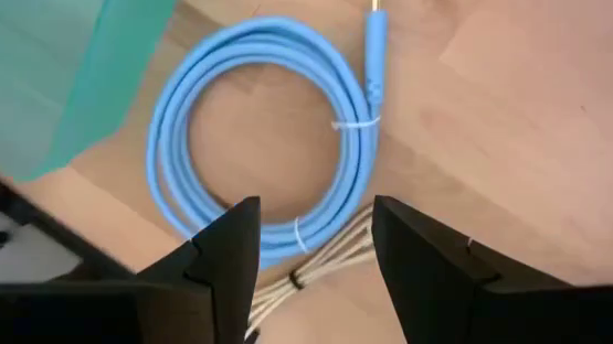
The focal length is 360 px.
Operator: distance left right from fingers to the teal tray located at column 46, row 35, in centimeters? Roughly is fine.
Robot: 18 left
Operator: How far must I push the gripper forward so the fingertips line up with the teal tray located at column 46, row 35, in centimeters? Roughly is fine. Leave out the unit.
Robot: 17
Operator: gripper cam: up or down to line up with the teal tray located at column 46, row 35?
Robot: up
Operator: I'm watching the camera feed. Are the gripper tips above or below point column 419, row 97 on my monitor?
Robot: below
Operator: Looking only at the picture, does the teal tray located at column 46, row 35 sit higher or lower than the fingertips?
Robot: higher
